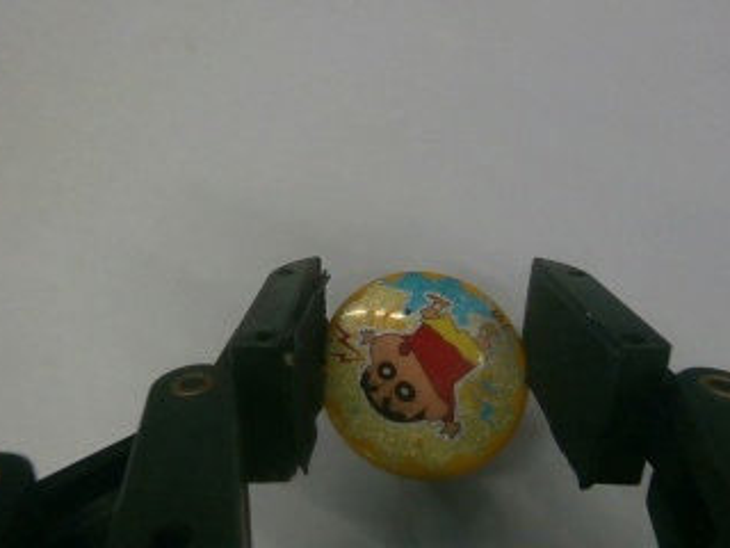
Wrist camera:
Euclidean the spot at column 69, row 471–the round yellow cartoon badge located at column 423, row 375 = 5 cm
distance from camera to the round yellow cartoon badge located at column 423, row 375 = 9 cm
lens-to-spot at column 229, row 197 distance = 16 cm
range to the spot at column 375, row 215 = 16 cm
camera-to-spot at column 69, row 471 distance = 6 cm
distant one of the spot at column 416, row 67, the spot at column 585, row 524 = The spot at column 416, row 67
